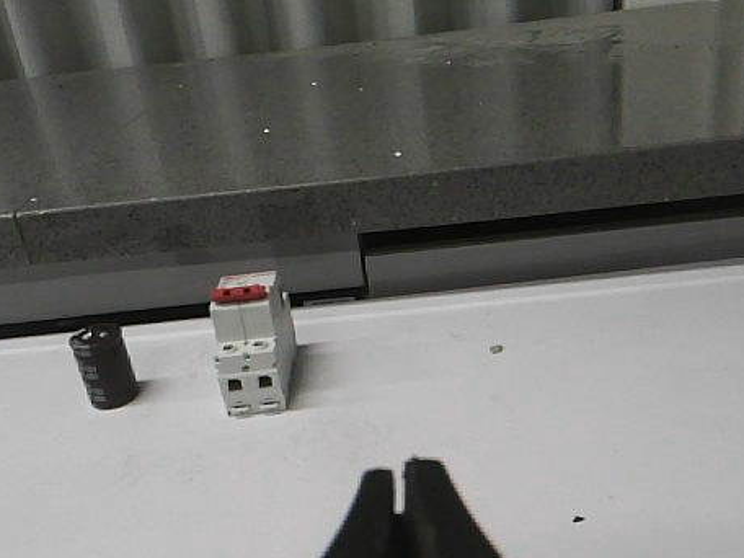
Along its longest axis, the black cylinder located at (98, 346) measures 5.1 cm.
The black cylinder located at (98, 346) has a depth from the camera of 48.1 cm.
